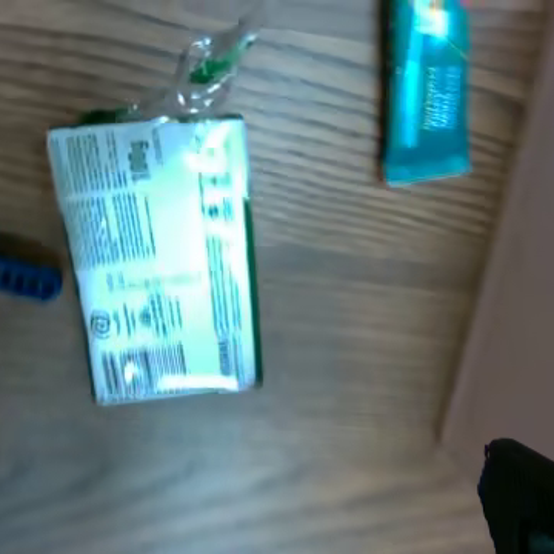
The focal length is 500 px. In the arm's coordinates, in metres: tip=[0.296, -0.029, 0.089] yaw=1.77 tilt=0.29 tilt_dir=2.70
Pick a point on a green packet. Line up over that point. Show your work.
Green packet: at (428, 148)
Going straight down, the gripper lands at: (200, 342)
Gap right in the picture ≈ 0.081 m
Gap up in the picture ≈ 0.060 m
Picture right, in the arm's axes = (cos(yaw), sin(yaw)) = (cos(1.77), sin(1.77)) = (-0.198, 0.980)
Picture up, in the arm's axes = (-sin(yaw), cos(yaw)) = (-0.980, -0.198)
Move = gap right × picture right + gap up × picture up = 0.081 × (-0.198, 0.980) + 0.060 × (-0.980, -0.198) = (-0.075, 0.068) m
Target = tip + move = (0.296, -0.029) + (-0.075, 0.068) = (0.221, 0.039) m
Length of the move = √((-0.075)² + 0.068²) = 0.101 m
Lined up before the move (within 0.02 m)? 0.101 ≥ 0.02, so no
